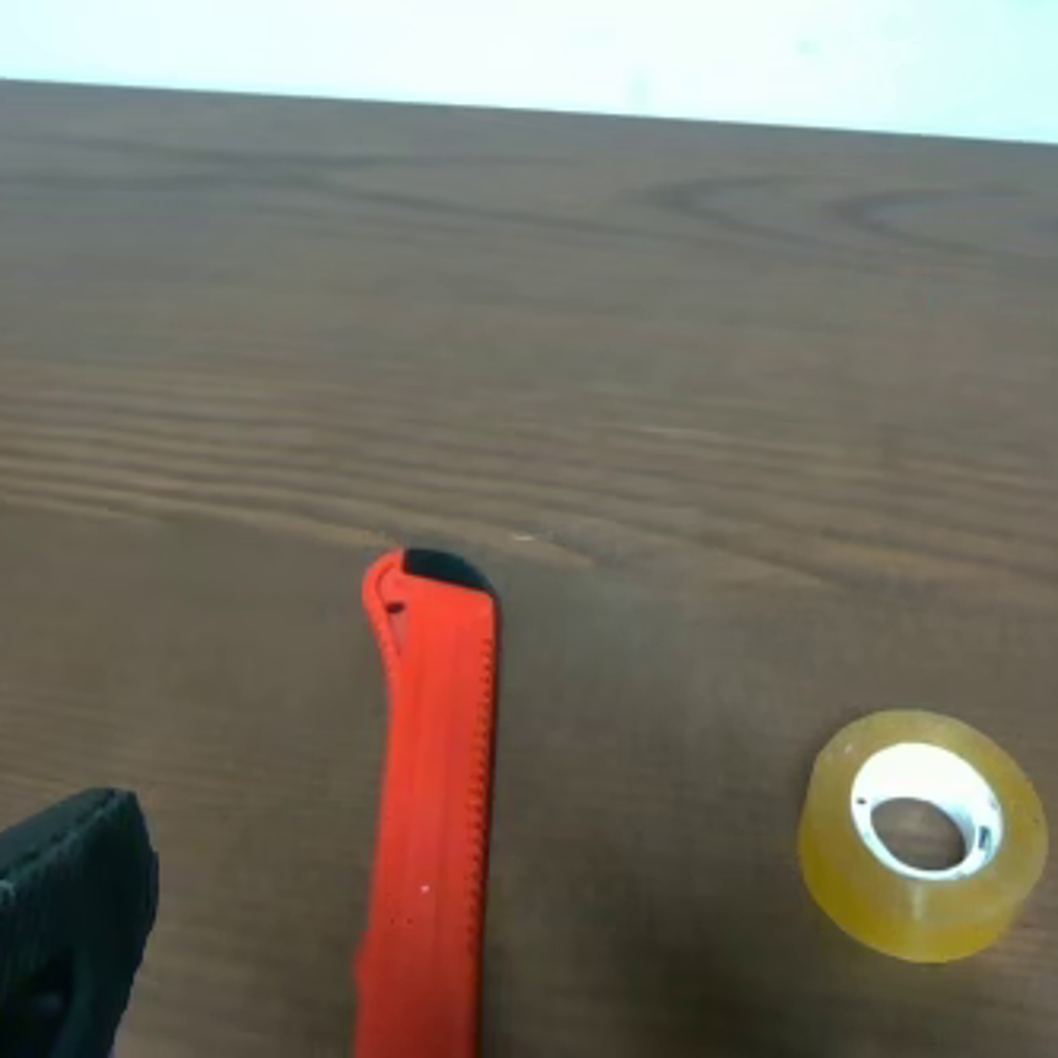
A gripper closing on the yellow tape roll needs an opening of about 5.3 centimetres.
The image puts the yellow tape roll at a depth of 22.2 centimetres.
